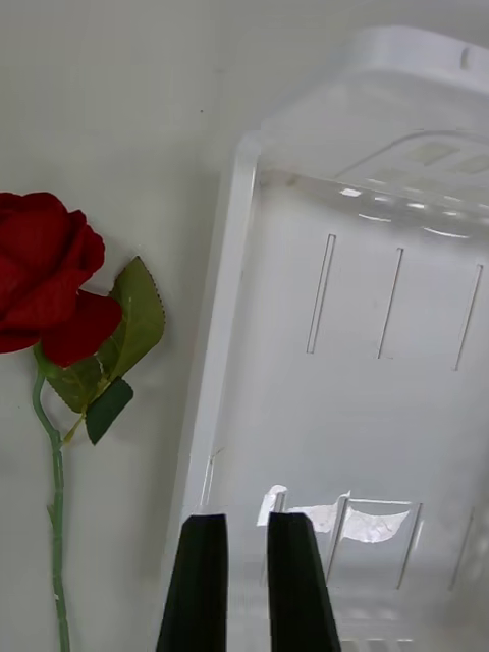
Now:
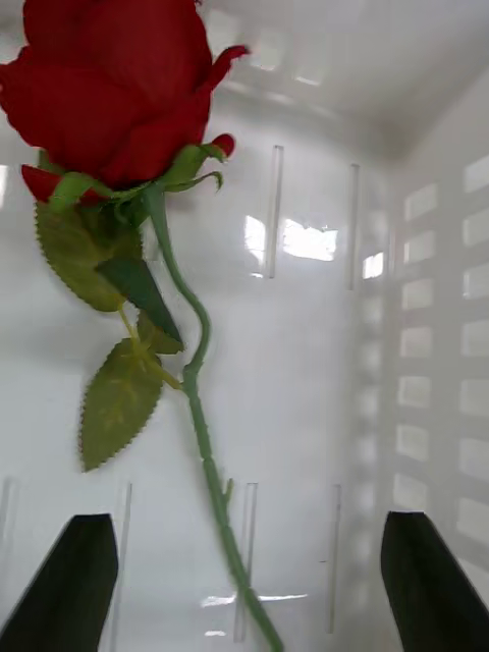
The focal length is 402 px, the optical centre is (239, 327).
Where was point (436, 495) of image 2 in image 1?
out of view
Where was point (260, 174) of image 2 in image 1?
[465, 289]
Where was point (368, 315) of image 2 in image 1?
out of view
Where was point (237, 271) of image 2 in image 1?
[435, 365]
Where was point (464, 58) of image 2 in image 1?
out of view
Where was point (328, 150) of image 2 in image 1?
out of view
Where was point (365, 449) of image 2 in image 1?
out of view
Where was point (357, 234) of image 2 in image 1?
out of view
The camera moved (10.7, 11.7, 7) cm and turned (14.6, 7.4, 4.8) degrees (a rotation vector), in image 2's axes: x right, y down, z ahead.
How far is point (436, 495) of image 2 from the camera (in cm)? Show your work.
In image 1: out of view, so can't triangulate
Depth by eye ≈ 18.6 cm
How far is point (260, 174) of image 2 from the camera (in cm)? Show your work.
In image 1: (465, 289)
Lens distortion: small
Corrected for the turn = (465, 289) rotated by (-14.6, -7.4, -4.8) degrees = (402, 376)
Parallax in y = 376 - 174 = 202 px
Pixels from centre = 376 - 327 = 49 px
Depth = (focal length · move down - pixels from centre · move ahead) / parallax = (402 · 11.7 - 49 · 7) / 202 = (4703.4 - 343) / 202 = 4360.4 / 202 = 21.6 cm
